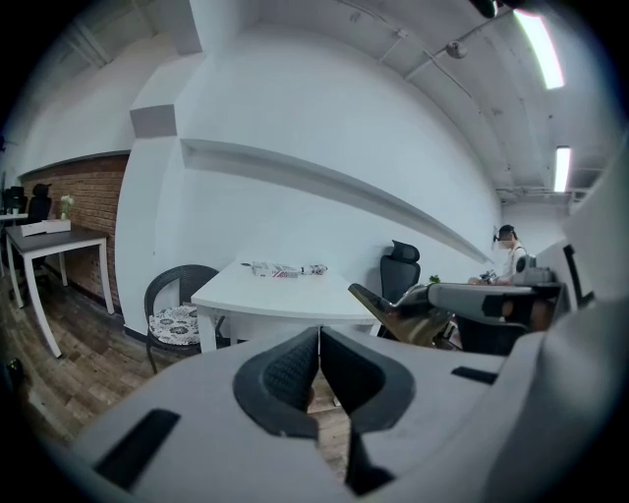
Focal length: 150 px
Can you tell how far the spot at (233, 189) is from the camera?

894 mm.

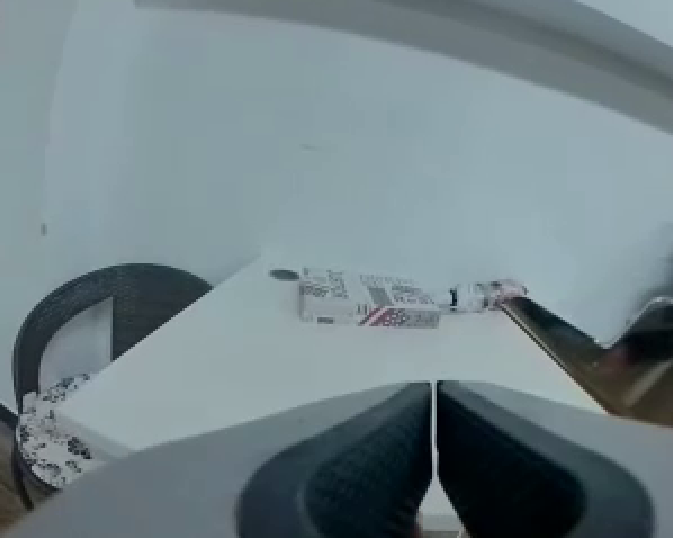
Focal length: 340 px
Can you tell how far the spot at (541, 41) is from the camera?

613 mm.

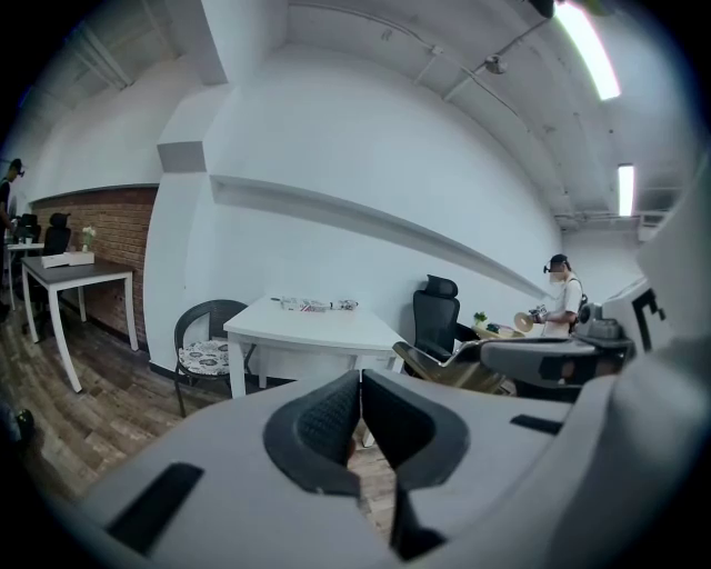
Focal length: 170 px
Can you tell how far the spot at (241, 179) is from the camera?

844 mm.

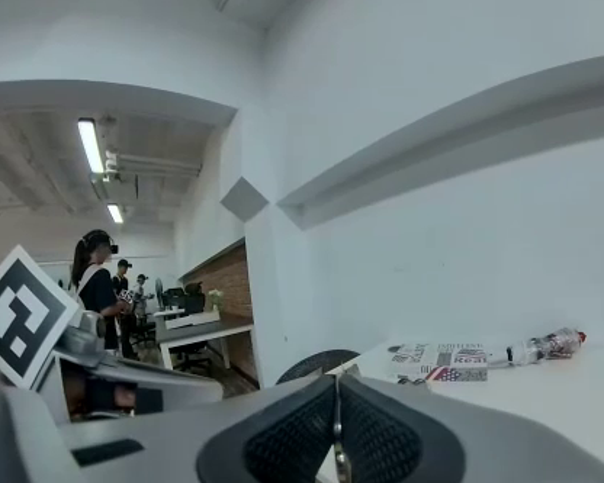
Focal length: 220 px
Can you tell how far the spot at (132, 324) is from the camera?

4006 mm.

